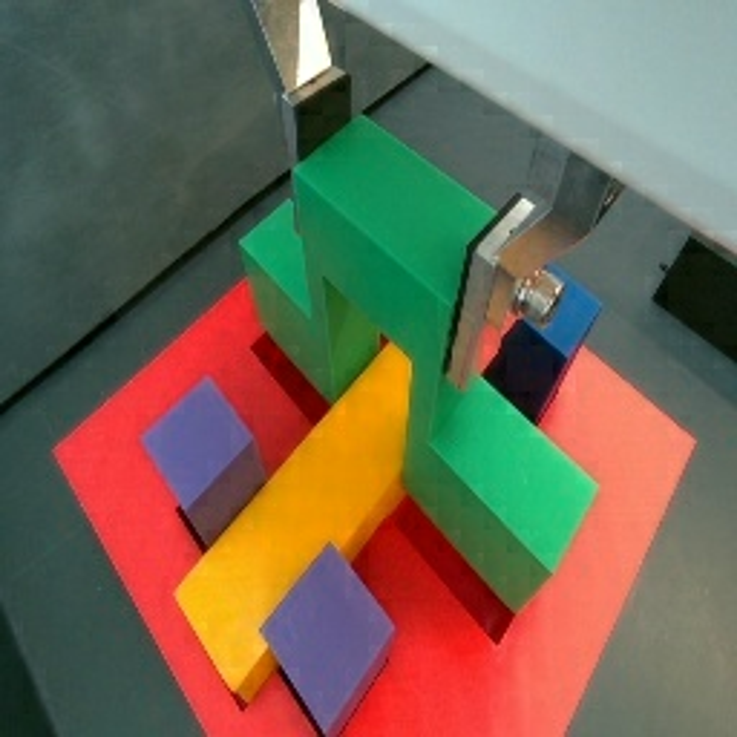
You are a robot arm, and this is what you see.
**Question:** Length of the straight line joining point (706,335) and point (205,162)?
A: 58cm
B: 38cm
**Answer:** B

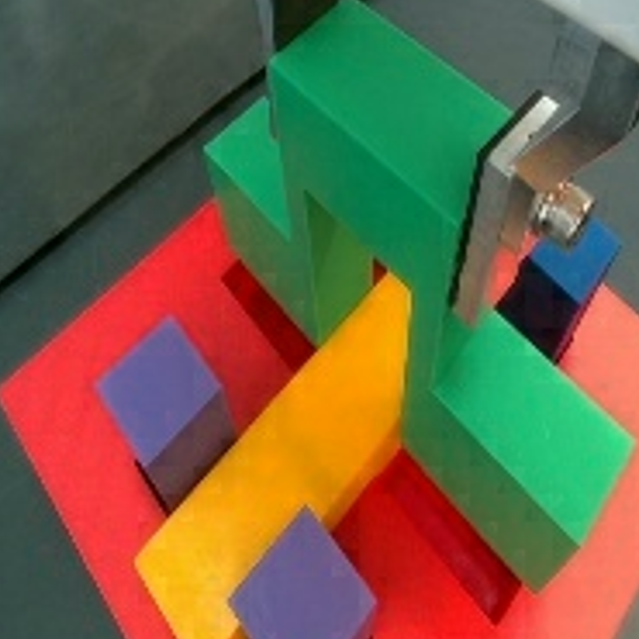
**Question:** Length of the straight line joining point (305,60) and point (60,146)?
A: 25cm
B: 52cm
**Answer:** A

